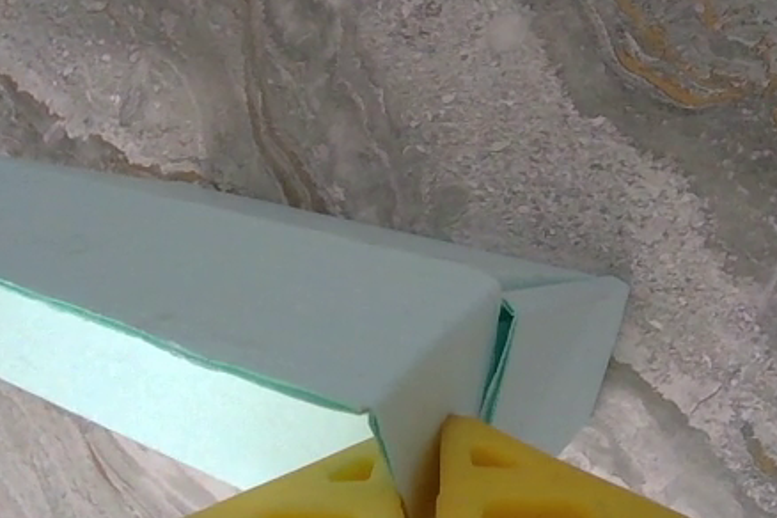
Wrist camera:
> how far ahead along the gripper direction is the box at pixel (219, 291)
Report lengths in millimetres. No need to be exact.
The box at pixel (219, 291) is 20 mm ahead.
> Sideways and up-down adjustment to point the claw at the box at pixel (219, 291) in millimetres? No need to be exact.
Jog 31 mm left and 15 mm up.
